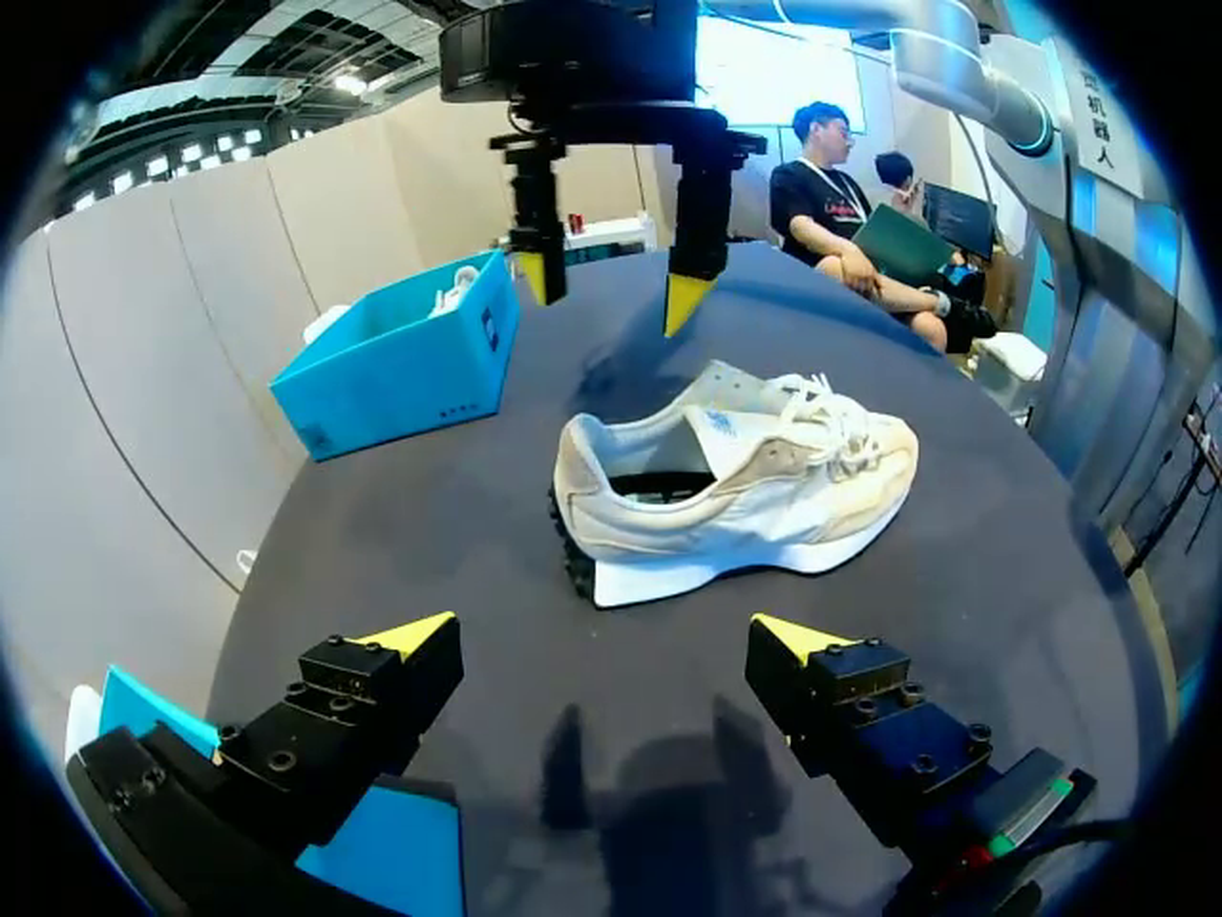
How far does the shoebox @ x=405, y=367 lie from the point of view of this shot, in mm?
412 millimetres.
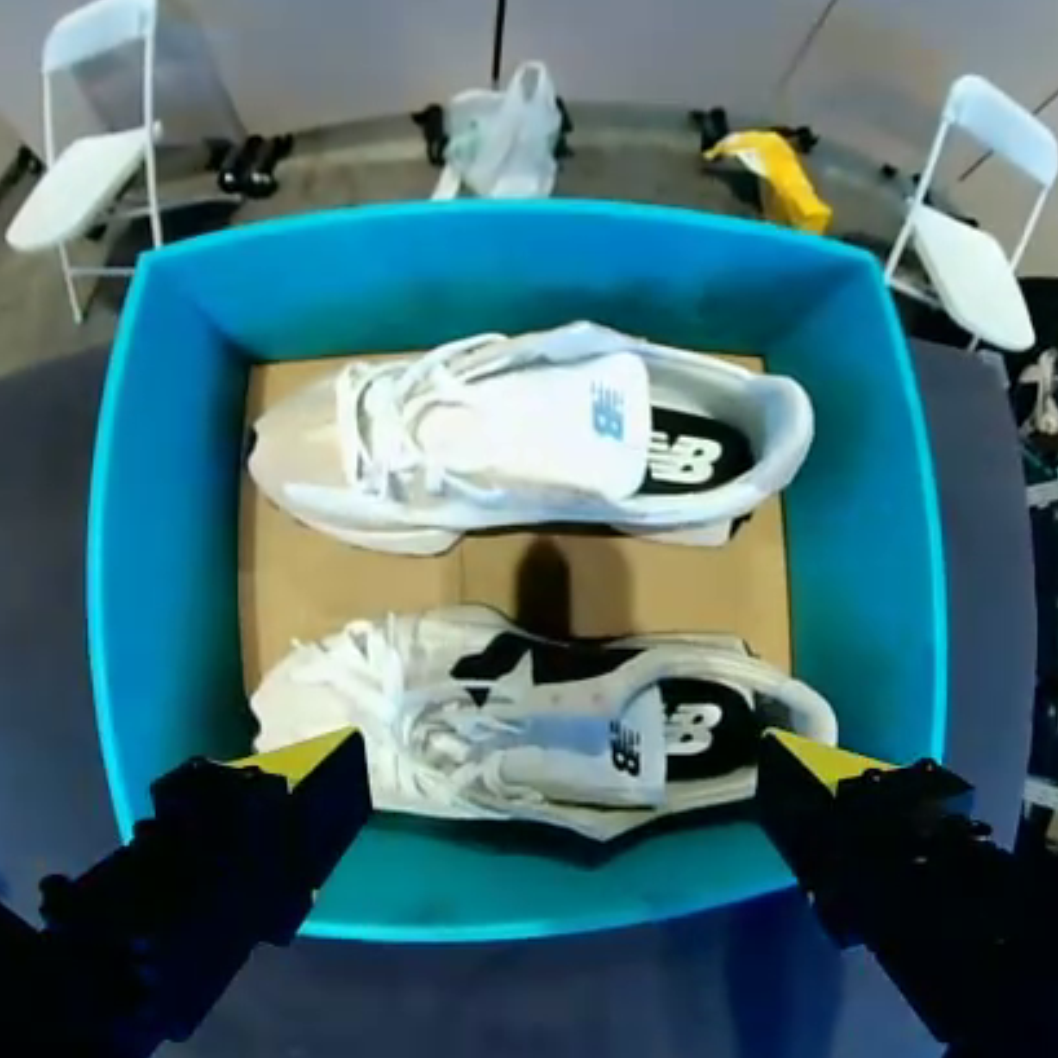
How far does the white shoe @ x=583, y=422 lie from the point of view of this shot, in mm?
226 millimetres.
